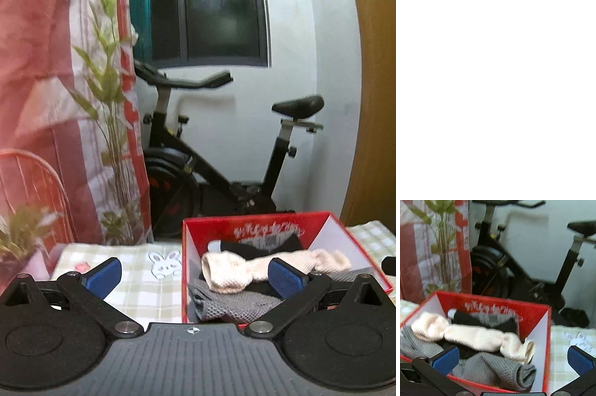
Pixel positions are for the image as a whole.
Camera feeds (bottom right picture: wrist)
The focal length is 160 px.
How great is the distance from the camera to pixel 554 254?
1165 mm

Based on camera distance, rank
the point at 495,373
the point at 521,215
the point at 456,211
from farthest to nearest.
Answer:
1. the point at 521,215
2. the point at 456,211
3. the point at 495,373

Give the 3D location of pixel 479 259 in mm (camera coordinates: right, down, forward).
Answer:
(-134, -270, 1138)

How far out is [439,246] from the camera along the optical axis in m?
0.820

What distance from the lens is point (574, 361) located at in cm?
10.8

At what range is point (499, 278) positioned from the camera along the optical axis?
1.144 m

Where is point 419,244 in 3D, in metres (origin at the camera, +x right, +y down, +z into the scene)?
(-0.378, -0.258, 0.704)

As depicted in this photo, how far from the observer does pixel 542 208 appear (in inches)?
41.72

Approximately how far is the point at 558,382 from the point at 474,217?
1.117 meters

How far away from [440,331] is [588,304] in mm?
1227

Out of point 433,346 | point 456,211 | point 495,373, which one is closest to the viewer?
point 495,373

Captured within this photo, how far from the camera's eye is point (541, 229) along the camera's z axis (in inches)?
44.59

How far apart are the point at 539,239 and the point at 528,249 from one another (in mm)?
123

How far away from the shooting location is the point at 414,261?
2.330ft

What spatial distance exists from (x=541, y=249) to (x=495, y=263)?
0.386 metres

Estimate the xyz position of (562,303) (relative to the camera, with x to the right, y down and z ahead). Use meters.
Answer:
(0.425, 0.031, 1.039)

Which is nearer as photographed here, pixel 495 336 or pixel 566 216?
pixel 495 336

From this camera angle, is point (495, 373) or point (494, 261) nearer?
point (495, 373)

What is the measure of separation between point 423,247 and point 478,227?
467mm

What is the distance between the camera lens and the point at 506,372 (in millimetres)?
205

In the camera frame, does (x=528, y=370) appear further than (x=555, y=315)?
No

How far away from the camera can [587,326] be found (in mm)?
1133

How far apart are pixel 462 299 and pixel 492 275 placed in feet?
2.418
